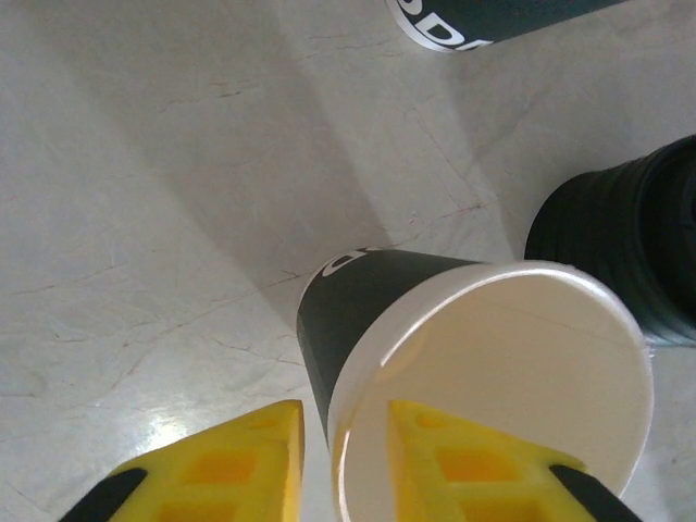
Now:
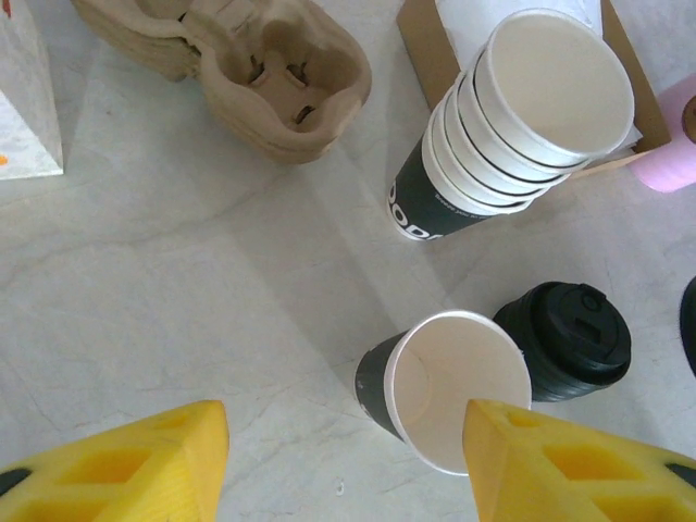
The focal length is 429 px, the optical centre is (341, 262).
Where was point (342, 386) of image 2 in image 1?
[277, 319]
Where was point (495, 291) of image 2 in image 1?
[558, 157]
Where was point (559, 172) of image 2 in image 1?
out of view
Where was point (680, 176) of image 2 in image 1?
out of view
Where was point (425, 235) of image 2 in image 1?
[455, 40]
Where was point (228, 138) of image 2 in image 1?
out of view
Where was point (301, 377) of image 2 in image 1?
[204, 308]
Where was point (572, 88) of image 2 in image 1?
out of view
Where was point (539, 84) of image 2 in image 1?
out of view
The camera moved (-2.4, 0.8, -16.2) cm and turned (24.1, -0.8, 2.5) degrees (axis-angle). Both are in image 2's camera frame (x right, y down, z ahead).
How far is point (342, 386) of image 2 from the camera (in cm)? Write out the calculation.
Match in image 1: (277, 319)
Lens distortion: small
Without the rotation = (277, 319) rotated by (-24.1, 0.8, -2.5) degrees = (280, 530)
Disparity in y = 530 − 386 = 144 px
Pixels from centre = 530 − 262 = 268 px
Depth = (focal length × move down − pixels from centre × move ahead) / disparity = (429 × 0.8 − 268 × (-16.2)) / 144 = (343.2 − (-4341.6)) / 144 = 4684.8 / 144 = 32.5 cm
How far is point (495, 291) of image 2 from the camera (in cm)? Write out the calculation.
Match in image 1: (558, 157)
Lens distortion: small
Without the rotation = (558, 157) rotated by (-24.1, 0.8, -2.5) degrees = (561, 331)
Disparity in x = 561 − 495 = 66 px
Pixels from centre = 561 − 341 = 220 px
Depth = (focal length × move right − pixels from centre × move ahead) / disparity = (429 × (-2.4) − 220 × (-16.2)) / 66 = (-1029.6 − (-3564)) / 66 = 2534.4 / 66 = 38.4 cm
